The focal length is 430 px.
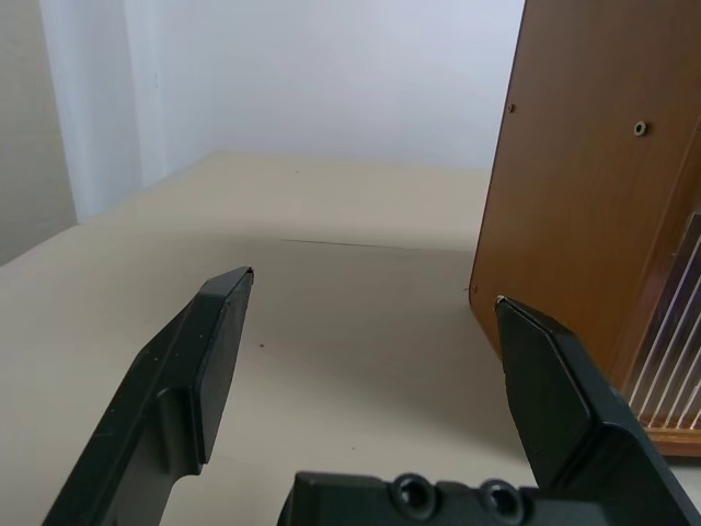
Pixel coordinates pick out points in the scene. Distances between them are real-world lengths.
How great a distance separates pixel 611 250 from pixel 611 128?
0.047 m

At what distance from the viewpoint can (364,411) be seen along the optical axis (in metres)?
0.198

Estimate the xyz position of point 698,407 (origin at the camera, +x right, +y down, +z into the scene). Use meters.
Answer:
(0.155, 0.064, 0.189)

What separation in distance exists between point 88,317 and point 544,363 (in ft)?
0.847

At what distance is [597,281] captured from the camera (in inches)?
6.91

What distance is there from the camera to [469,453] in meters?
0.179

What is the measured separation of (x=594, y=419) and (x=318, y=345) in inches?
7.30

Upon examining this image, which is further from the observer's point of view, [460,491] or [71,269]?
[71,269]

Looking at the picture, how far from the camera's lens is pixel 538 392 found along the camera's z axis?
0.282 ft

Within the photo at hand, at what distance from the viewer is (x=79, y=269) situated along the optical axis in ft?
1.034

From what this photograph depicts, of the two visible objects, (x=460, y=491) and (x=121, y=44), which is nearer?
(x=460, y=491)

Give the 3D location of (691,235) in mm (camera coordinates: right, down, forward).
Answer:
(119, -10, 148)

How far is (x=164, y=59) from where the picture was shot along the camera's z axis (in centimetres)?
68.0

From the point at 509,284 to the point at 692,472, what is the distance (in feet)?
0.388

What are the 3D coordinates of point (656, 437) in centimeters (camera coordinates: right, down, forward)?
(13.5, 7.7, 18.7)

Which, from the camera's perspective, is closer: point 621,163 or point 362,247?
point 621,163

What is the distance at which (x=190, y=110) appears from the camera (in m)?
0.707

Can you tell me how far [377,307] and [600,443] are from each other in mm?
221

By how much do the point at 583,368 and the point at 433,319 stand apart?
8.01 inches

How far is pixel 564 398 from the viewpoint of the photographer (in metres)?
0.077

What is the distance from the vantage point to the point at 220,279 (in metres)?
0.094

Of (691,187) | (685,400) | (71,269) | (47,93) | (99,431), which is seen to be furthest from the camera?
(47,93)

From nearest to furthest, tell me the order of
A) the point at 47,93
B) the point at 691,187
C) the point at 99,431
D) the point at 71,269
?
the point at 99,431, the point at 691,187, the point at 71,269, the point at 47,93
